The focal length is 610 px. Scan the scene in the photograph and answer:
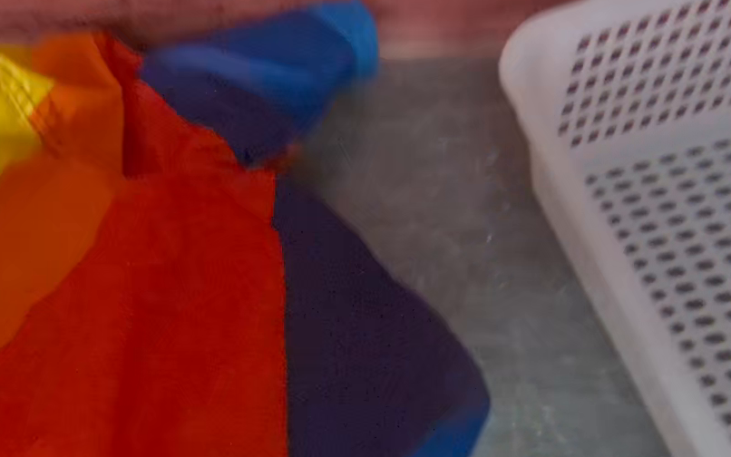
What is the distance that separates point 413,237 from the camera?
1.427 ft

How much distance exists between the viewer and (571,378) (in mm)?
401

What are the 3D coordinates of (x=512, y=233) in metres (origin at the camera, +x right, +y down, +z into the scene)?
(0.086, 0.003, 0.440)

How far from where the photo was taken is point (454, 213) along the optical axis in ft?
1.457

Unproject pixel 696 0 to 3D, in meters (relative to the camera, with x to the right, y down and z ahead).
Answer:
(0.162, -0.111, 0.393)

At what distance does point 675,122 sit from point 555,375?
0.170 metres

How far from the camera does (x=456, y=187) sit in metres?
0.454

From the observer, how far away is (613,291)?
12.31 inches

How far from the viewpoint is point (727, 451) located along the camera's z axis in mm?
283

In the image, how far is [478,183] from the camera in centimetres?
45.5

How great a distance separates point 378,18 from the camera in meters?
0.512

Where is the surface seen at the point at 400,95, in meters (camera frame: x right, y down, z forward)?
(0.020, -0.092, 0.487)

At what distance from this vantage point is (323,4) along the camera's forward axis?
18.81 inches

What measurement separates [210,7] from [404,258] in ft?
0.802
